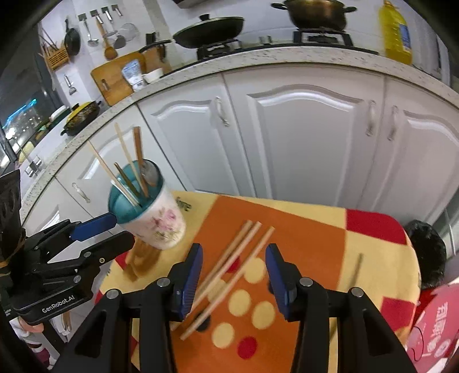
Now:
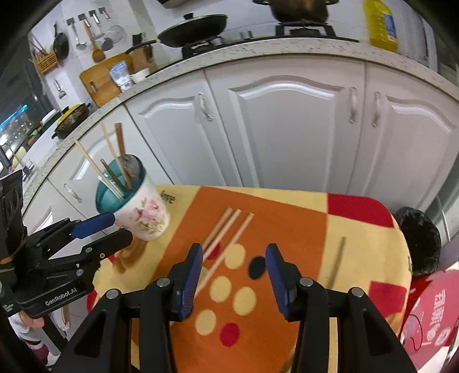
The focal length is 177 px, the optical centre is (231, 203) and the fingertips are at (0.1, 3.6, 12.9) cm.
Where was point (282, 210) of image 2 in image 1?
[302, 224]
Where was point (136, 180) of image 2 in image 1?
[153, 188]
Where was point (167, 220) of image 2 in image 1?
[183, 229]
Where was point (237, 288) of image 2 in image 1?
[256, 302]
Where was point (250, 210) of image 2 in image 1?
[270, 223]
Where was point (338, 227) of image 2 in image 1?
[356, 243]
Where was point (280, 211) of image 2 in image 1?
[300, 225]
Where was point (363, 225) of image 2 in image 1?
[379, 242]
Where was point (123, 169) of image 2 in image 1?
[139, 175]
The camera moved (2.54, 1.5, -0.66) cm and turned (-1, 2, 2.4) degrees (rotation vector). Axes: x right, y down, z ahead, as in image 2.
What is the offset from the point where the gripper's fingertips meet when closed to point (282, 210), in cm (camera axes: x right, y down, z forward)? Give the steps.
In image 1: (302, 224)
Lens distortion: too large to triangulate
Depth by eye ≈ 29.4 cm
Right of the camera ≈ 8.8 cm
Down from the camera ≈ 1.2 cm
From the fingertips = (right, down, depth) - fingertips = (8.8, 1.2, 29.4) - (0.1, 3.6, 12.9) = (8.7, -2.4, 16.5) cm
Would the fingertips close on that exact spot? no
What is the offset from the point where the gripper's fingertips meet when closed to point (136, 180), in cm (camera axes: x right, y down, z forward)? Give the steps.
In image 1: (153, 188)
Lens distortion: too large to triangulate
Depth by eye ≈ 26.1 cm
Right of the camera ≈ -15.8 cm
Down from the camera ≈ -3.9 cm
From the fingertips = (right, down, depth) - fingertips = (-15.8, -3.9, 26.1) - (0.1, 3.6, 12.9) = (-15.9, -7.5, 13.2) cm
Would the fingertips close on that exact spot? no
